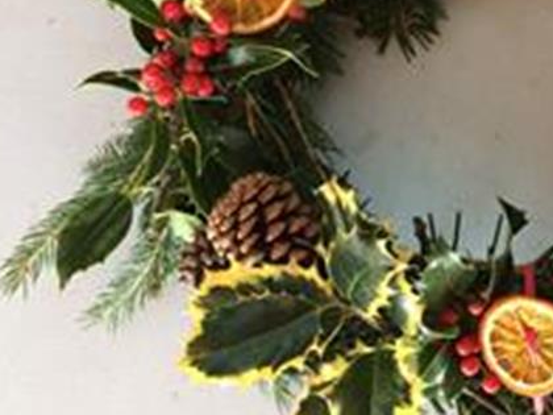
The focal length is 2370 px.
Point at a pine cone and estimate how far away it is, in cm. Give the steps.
Location: (265, 223)
Endpoints: (210, 212), (319, 233)
Size in the image = sqrt((319 - 210)^2 + (233 - 212)^2) = 111 px
True size: about 5.3 cm
Depth = focal length * true size / size in the image = 2370 * 5.3 / 111 = 113.2 cm
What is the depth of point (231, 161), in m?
1.161
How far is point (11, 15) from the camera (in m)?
1.272
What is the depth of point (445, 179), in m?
1.214
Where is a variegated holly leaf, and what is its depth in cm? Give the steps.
Location: (257, 323)
Endpoints: (184, 353), (331, 291)
Size in the image = sqrt((331 - 184)^2 + (353 - 291)^2) = 160 px
True size: about 7.5 cm
Depth = focal length * true size / size in the image = 2370 * 7.5 / 160 = 111.1 cm
